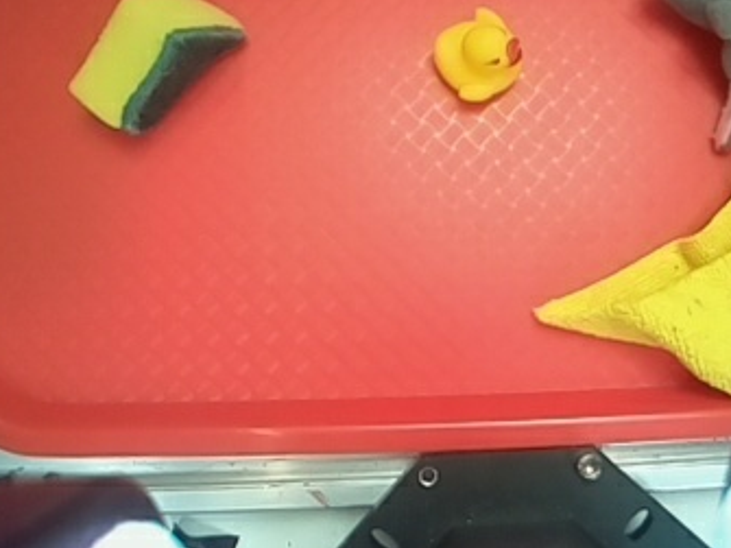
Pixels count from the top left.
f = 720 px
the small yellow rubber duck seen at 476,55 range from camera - 26.6 cm
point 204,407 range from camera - 28.4 cm
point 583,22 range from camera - 28.2 cm
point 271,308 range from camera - 28.6 cm
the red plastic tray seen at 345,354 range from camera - 28.3 cm
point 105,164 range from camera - 29.4 cm
